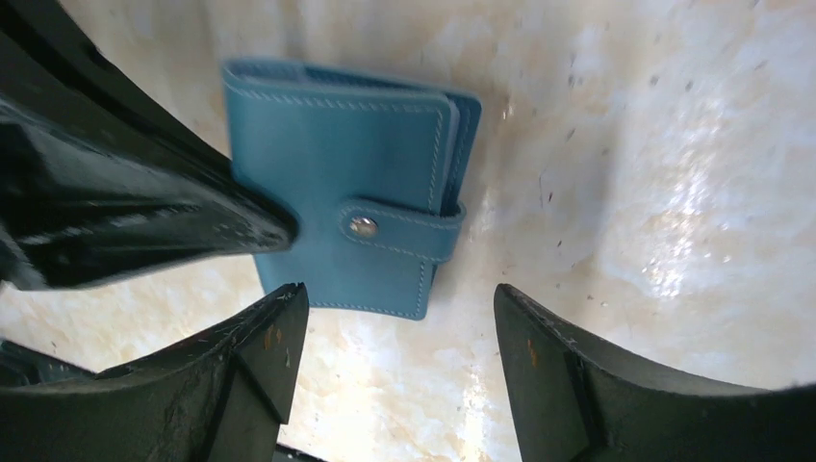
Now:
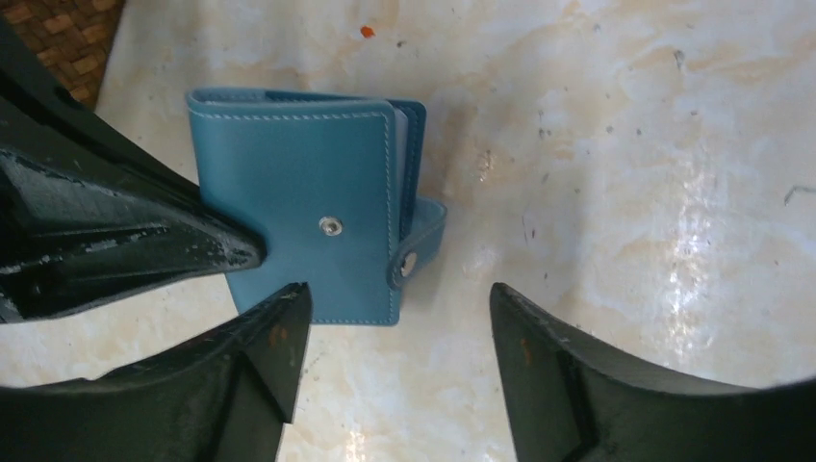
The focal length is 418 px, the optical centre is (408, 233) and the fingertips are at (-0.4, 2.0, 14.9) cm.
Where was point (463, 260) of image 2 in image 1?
[471, 222]
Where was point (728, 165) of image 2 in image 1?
[791, 131]
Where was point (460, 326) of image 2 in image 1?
[462, 289]
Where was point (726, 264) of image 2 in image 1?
[764, 243]
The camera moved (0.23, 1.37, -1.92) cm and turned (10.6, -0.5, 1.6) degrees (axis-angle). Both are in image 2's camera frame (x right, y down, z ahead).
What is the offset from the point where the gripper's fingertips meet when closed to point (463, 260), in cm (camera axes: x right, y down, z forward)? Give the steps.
Match in image 1: (471, 222)
Lens distortion: small
Without the rotation = (471, 222) rotated by (-10.6, 0.5, -1.6) degrees = (476, 298)
Disparity in y = 298 - 260 = 38 px
Pixels from centre = 298 - 233 = 65 px
Depth = (focal length * move down - pixels from centre * move ahead) / disparity = (418 * 1.37 - 65 * (-1.92)) / 38 = (572.66 - (-124.8)) / 38 = 697.46 / 38 = 18.4 cm
Right of the camera = (x - centre x) * depth / focal length = (463 - 408) * 18.4 / 418 = 2.4 cm
Down from the camera = (y - centre y) * depth / focal length = (260 - 233) * 18.4 / 418 = 1.2 cm
From the fingertips = (right, down, depth) - fingertips = (2.4, 1.2, 18.4) - (-0.4, 2.0, 14.9) = (2.8, -0.8, 3.5) cm
Between the fingers? no
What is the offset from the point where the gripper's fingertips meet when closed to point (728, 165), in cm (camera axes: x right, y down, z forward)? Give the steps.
Match in image 1: (791, 131)
Lens distortion: small
Without the rotation = (791, 131) rotated by (-10.6, 0.5, -1.6) degrees = (784, 199)
Disparity in x = 784 - 728 = 56 px
Pixels from centre = 784 - 408 = 376 px
Depth = (focal length * move right - pixels from centre * move ahead) / disparity = (418 * 0.23 - 376 * (-1.92)) / 56 = (96.14 - (-721.92)) / 56 = 818.06 / 56 = 14.6 cm
Right of the camera ~ 11.4 cm
Down from the camera ~ -2.4 cm
From the fingertips = (right, down, depth) - fingertips = (11.4, -2.4, 14.6) - (-0.4, 2.0, 14.9) = (11.8, -4.4, -0.3) cm
Between the fingers? no
